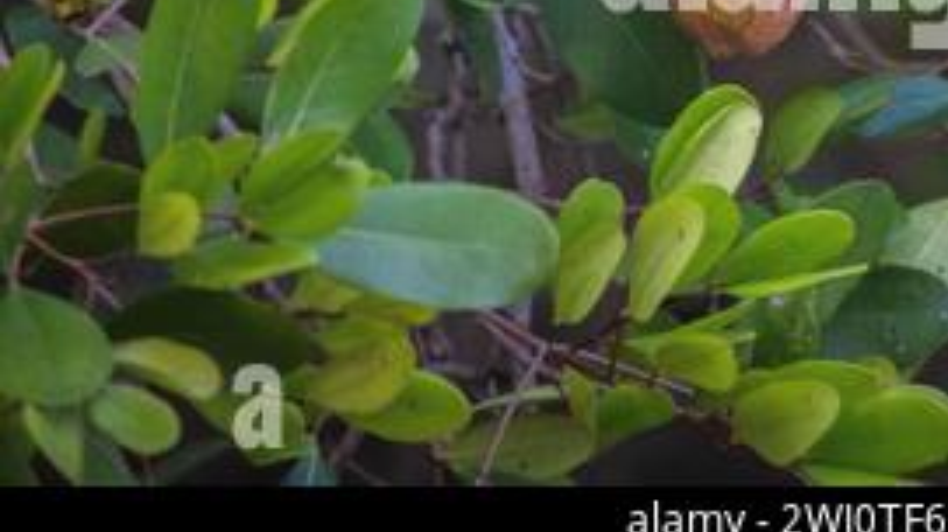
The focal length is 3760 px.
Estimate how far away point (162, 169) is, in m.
0.731
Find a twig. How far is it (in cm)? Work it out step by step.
Location: (519, 113)
Opposite edges: (498, 12), (533, 197)
Apparent size = sqrt((533 - 498)^2 + (197 - 12)^2) = 188 px
Actual size: about 4.8 cm
Depth = focal length * actual size / apparent size = 3760 * 4.8 / 188 = 96.0 cm
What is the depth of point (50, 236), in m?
0.751
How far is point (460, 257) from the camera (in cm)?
74.8
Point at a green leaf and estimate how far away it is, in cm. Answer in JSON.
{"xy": [204, 15], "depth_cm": 75.0}
